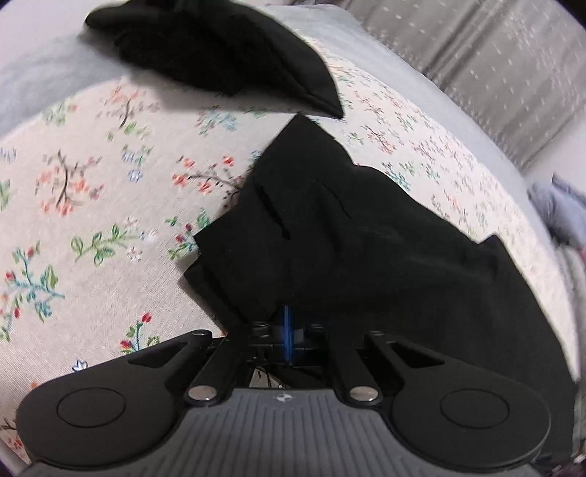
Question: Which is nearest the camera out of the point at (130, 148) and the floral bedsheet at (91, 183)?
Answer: Going with the floral bedsheet at (91, 183).

